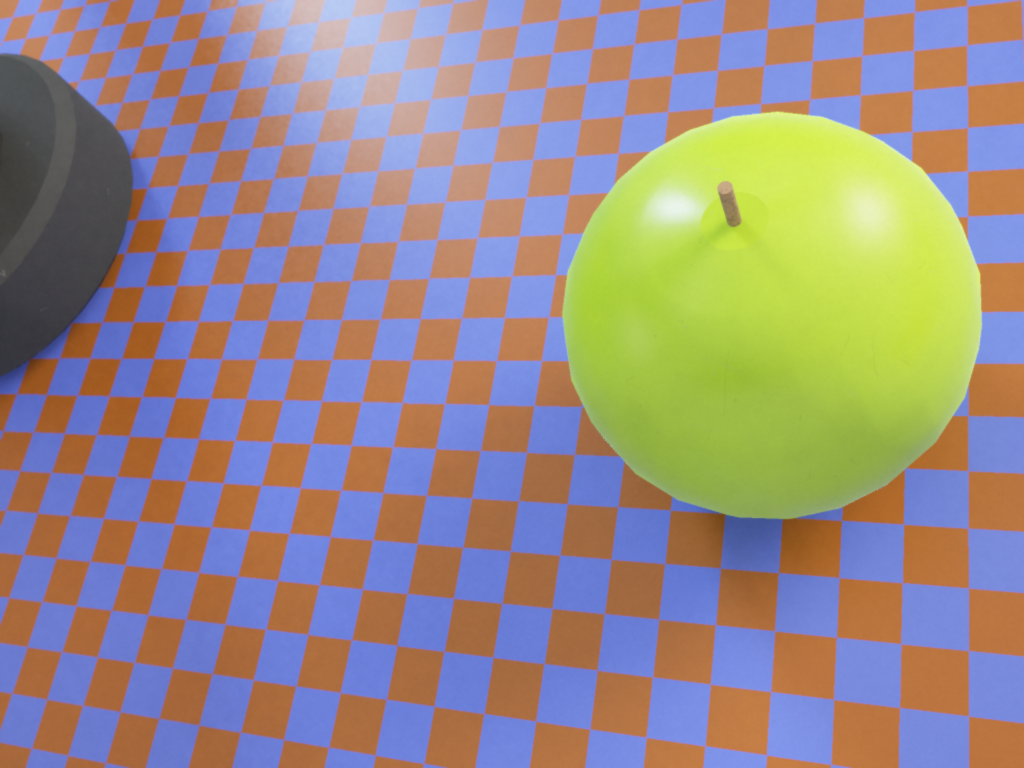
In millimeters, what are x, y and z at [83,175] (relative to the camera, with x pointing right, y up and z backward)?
(-132, 64, -316)

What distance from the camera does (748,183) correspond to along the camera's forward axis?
0.581 ft

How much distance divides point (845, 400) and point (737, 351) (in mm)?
20

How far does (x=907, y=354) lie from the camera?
0.559ft

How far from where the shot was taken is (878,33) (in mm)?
268

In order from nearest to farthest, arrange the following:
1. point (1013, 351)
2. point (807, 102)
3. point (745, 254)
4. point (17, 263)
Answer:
point (745, 254)
point (1013, 351)
point (807, 102)
point (17, 263)

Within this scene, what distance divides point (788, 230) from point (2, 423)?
0.258 m

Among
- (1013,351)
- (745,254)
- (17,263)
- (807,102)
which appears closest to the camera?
(745,254)

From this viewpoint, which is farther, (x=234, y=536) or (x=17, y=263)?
(x=17, y=263)

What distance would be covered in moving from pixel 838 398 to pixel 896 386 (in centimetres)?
1.1

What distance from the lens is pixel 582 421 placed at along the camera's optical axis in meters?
0.252

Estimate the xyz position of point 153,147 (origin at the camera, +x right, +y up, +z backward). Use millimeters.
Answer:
(-123, 81, -350)

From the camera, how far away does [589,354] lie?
0.191 meters

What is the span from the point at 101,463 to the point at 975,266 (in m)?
0.239

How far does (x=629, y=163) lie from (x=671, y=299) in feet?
0.371

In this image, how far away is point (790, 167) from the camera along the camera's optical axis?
17.7cm

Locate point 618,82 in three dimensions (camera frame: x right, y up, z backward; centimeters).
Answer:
(3.0, 8.6, -29.1)

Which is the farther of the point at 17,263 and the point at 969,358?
the point at 17,263

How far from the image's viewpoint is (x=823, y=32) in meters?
0.274

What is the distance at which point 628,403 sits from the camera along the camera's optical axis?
0.607ft

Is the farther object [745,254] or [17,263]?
[17,263]

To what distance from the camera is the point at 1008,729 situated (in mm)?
195

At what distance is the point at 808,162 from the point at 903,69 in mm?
106
